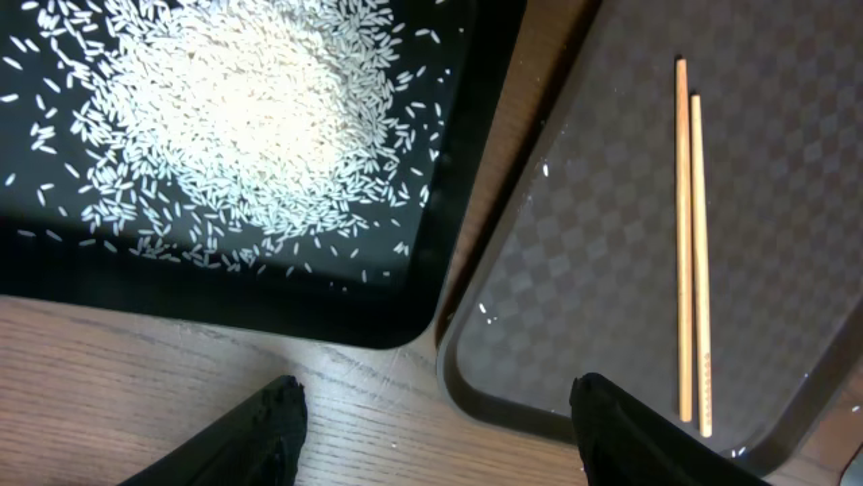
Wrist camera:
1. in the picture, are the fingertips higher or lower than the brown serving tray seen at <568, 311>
In the picture, the fingertips appear lower than the brown serving tray seen at <568, 311>.
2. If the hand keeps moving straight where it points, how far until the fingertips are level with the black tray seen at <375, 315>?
Estimated 0.123 m.
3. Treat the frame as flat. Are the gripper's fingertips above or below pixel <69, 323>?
The gripper's fingertips appear below pixel <69, 323> in the frame.
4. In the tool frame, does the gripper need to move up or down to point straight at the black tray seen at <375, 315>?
You'd move down.
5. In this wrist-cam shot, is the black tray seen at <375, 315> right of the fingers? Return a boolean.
false
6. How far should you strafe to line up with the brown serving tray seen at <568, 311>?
Estimate: 0.082 m right.
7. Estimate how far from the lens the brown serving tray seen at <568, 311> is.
Roughly 0.268 m.
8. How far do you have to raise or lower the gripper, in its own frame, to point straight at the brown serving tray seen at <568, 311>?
The gripper should go 0.083 m down.
